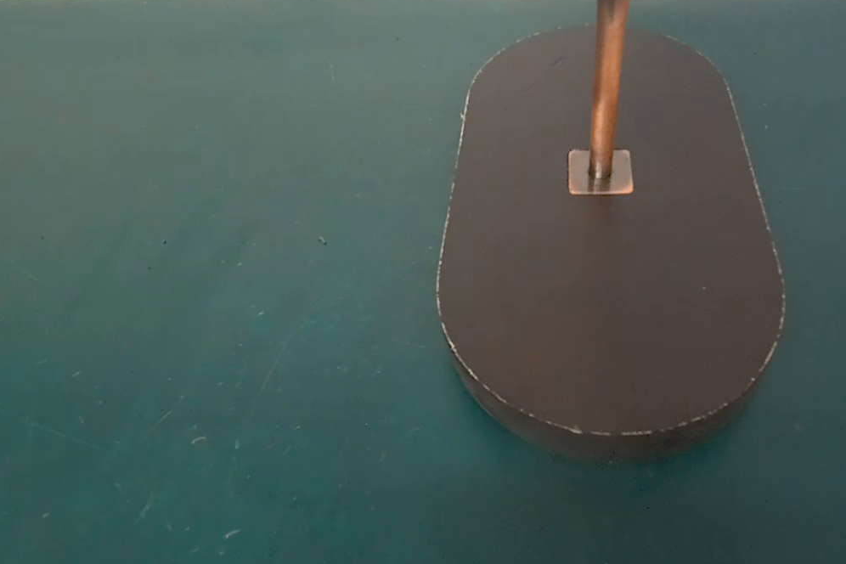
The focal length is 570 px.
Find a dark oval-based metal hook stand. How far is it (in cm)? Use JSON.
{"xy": [610, 283], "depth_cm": 20.9}
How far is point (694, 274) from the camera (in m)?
0.210
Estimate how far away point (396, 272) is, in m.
0.247
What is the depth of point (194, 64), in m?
0.363
